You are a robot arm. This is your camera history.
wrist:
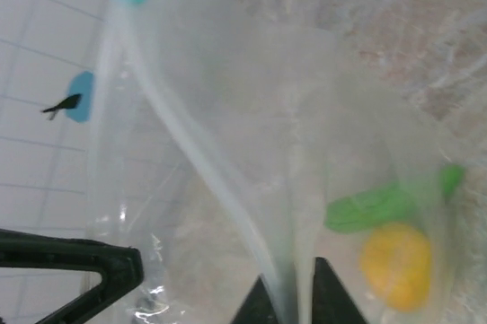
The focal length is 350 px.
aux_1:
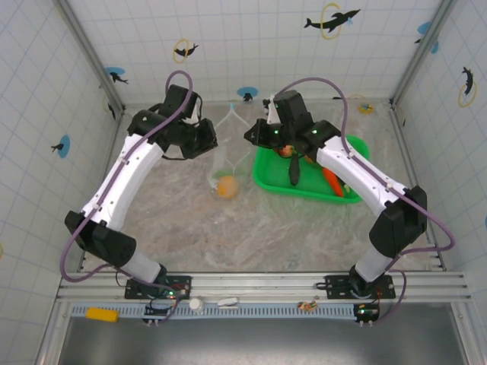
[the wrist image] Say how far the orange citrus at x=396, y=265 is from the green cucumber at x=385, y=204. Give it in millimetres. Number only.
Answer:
60
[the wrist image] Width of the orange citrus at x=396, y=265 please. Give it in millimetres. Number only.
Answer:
67
